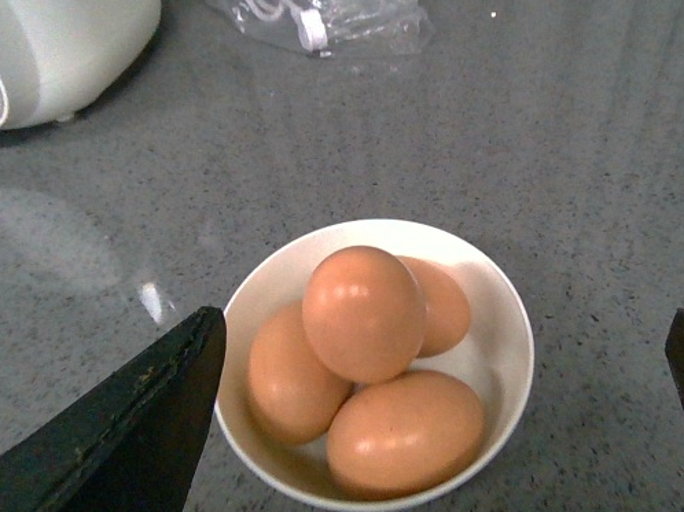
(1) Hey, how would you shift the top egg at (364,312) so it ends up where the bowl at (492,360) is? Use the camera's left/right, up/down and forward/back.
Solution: right 48mm, down 27mm, forward 43mm
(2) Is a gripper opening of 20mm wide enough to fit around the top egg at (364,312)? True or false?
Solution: false
